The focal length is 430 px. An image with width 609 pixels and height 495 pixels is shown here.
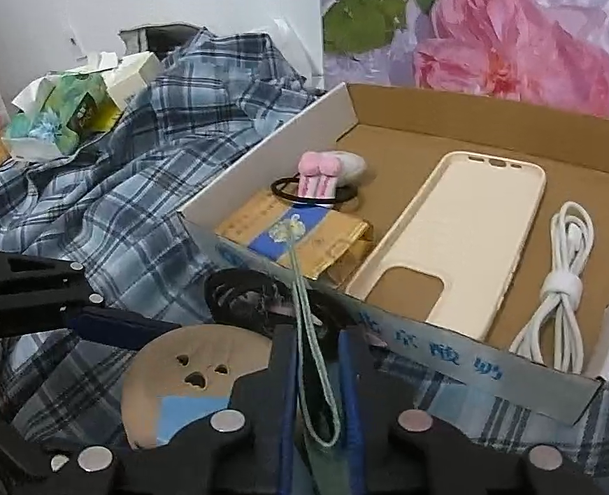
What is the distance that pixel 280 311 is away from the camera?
19.8cm

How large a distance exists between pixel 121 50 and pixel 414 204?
0.835 metres

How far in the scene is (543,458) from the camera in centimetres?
6.5

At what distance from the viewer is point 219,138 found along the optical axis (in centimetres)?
39.6

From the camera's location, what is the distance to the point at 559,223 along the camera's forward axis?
0.198m

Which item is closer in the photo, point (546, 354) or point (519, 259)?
point (546, 354)

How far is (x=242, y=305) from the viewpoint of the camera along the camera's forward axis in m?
0.208

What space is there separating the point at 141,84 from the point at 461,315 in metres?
0.463

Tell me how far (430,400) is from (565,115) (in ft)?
0.654

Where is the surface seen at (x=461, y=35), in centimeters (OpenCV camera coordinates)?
(13.1, -17.6, 31.0)

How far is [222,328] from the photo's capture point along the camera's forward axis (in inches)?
7.62

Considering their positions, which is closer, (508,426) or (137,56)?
(508,426)

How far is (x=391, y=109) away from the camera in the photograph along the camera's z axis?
32.5cm

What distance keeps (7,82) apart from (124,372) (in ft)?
6.116

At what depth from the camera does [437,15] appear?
0.316m

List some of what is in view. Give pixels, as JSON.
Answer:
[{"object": "flat green felt pouch", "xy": [317, 376]}]

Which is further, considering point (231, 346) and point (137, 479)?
point (231, 346)

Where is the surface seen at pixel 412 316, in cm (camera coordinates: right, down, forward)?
(5.2, 3.4, 20.4)
